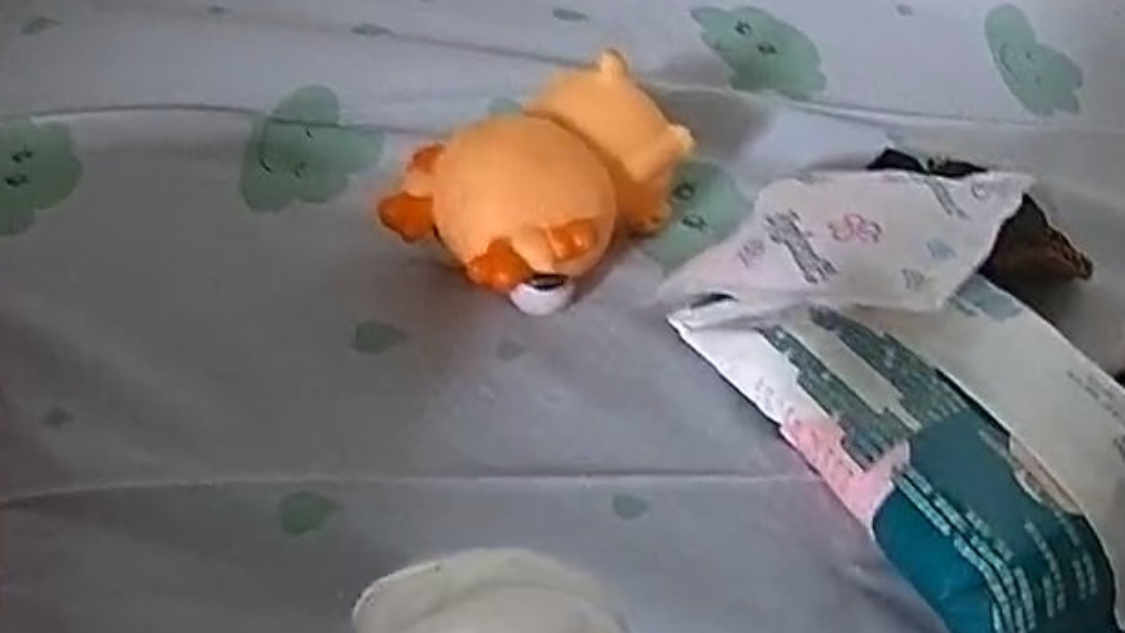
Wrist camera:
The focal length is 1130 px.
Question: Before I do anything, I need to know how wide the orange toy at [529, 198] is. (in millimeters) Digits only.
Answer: 46

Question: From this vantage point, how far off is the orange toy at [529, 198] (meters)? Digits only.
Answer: 0.276

